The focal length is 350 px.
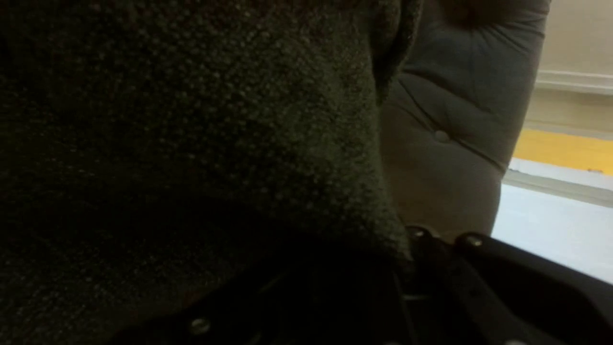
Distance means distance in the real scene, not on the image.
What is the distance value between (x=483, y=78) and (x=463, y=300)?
1.447ft

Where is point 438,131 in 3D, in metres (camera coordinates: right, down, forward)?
(0.180, -0.060, 0.486)

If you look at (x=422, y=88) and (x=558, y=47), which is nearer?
(x=422, y=88)

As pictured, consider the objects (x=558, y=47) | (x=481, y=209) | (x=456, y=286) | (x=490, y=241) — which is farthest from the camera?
(x=558, y=47)

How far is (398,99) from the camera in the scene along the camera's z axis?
0.497 m

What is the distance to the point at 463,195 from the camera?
1.353 feet

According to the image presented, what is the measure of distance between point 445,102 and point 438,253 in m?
0.414

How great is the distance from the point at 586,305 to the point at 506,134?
1.459 feet

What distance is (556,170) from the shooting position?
2.409 feet

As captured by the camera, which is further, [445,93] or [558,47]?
[558,47]

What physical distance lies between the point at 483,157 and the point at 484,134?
3.0cm

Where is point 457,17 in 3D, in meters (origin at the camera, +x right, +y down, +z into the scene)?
(0.186, -0.196, 0.439)

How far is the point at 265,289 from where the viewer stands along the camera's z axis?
0.319ft

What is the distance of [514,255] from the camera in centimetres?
11.2

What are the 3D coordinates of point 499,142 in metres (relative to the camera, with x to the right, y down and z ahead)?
(0.260, -0.044, 0.480)

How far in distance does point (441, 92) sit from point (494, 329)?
450 mm

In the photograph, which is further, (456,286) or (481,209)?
(481,209)

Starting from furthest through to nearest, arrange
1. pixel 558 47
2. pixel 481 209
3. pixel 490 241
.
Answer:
pixel 558 47, pixel 481 209, pixel 490 241

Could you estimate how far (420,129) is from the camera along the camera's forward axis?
487 mm

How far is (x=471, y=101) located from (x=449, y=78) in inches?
1.63

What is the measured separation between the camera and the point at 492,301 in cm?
8.4

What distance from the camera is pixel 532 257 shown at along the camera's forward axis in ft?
0.366

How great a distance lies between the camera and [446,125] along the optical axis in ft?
1.583
